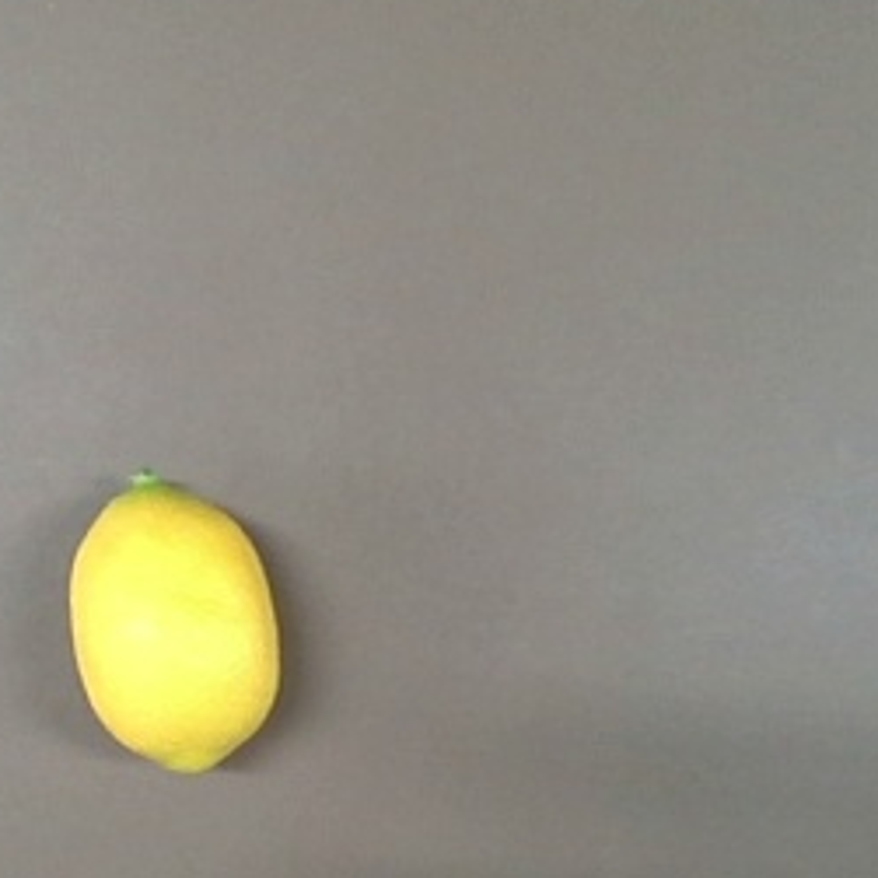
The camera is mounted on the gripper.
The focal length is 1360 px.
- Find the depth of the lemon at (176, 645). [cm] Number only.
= 39.4
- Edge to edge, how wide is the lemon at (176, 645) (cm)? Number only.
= 6.0
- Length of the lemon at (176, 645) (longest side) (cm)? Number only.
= 8.6
